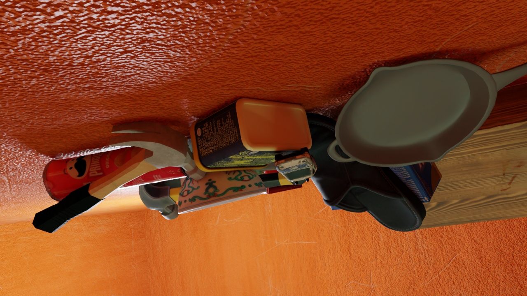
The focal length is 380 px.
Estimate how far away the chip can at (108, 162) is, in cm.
63.2
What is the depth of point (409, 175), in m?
0.621
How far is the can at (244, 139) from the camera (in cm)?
52.6
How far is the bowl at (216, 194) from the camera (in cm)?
60.7
